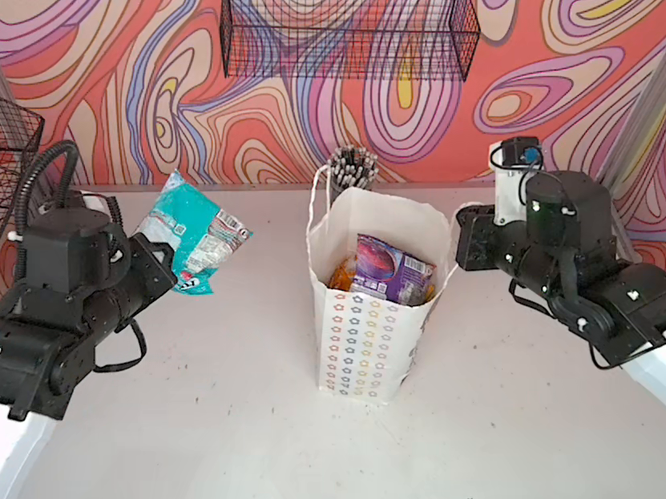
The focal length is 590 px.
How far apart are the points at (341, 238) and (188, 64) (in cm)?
44.1
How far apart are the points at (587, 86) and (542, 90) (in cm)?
8.1
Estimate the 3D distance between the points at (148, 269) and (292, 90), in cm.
62.4
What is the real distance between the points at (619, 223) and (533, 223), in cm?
84.1
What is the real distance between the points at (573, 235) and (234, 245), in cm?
39.5
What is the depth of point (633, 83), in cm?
110.2
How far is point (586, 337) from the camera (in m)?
0.51
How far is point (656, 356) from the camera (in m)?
0.47
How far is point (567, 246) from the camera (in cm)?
52.5
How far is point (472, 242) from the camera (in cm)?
63.3
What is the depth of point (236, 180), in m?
1.27
